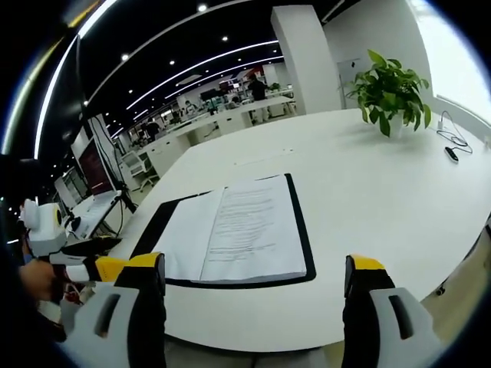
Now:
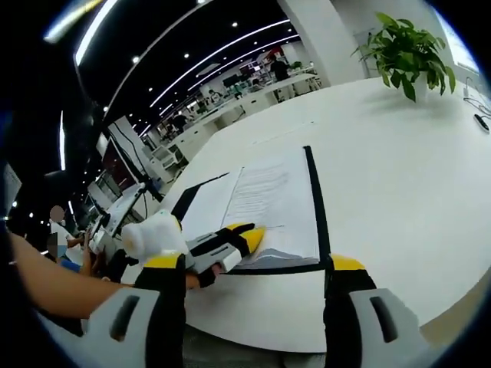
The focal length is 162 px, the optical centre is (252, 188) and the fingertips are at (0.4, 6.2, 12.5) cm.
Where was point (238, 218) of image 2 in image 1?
[223, 236]
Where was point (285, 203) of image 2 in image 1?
[270, 225]
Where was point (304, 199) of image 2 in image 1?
[287, 222]
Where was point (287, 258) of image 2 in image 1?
[274, 273]
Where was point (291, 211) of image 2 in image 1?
[276, 233]
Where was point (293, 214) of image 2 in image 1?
[278, 235]
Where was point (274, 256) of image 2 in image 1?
[260, 272]
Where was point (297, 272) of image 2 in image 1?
[283, 284]
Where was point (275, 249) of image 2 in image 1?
[261, 266]
